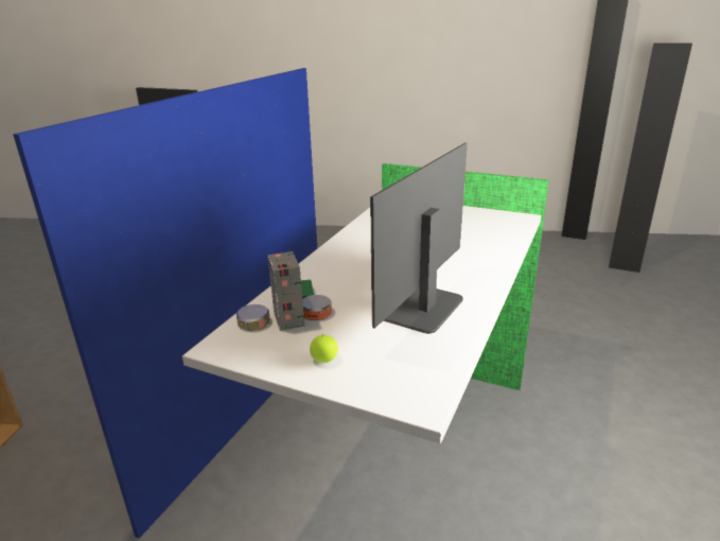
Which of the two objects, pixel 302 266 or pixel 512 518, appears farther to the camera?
pixel 512 518

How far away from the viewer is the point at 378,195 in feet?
3.66

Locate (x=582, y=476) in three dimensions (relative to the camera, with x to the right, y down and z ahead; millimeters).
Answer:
(811, 750, 1997)

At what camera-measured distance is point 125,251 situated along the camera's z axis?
1535 mm

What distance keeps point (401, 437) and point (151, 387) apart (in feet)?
3.28

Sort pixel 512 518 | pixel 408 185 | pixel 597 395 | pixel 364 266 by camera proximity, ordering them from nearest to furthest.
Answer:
pixel 408 185 < pixel 364 266 < pixel 512 518 < pixel 597 395

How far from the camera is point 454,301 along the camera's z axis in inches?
58.24

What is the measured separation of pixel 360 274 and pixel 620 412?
1.39 m

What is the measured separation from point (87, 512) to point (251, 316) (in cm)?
111.7

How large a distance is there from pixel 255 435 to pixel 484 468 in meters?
0.91

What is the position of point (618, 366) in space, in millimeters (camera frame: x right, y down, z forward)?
(1216, 450, 2578)

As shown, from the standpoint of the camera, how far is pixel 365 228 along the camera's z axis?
6.530 feet

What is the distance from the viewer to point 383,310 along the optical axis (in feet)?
4.13

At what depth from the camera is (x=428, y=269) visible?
1376mm

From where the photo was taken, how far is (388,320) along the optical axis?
140.4cm

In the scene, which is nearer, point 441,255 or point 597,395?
point 441,255

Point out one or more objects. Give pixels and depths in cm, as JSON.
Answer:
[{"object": "monitor", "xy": [417, 244], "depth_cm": 134.5}, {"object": "can", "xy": [317, 307], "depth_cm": 142.0}, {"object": "box", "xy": [286, 291], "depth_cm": 134.2}]

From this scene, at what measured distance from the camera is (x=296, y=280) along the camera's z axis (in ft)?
4.39
